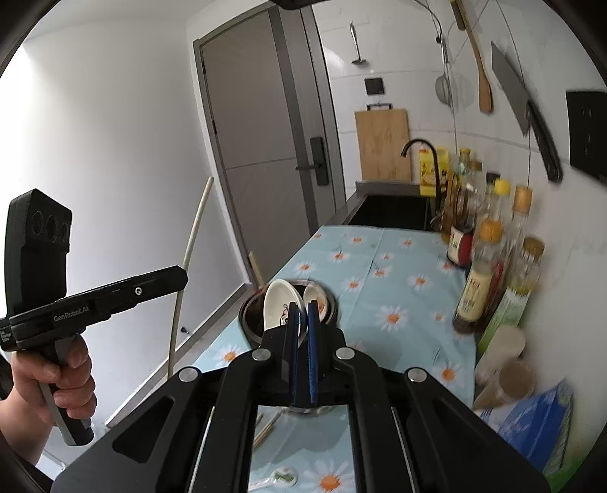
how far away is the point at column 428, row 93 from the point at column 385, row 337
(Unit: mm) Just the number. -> 1055
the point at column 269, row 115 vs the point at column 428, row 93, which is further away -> point at column 269, row 115
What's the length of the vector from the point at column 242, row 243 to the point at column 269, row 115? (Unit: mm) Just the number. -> 1023
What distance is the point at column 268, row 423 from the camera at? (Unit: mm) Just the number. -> 259
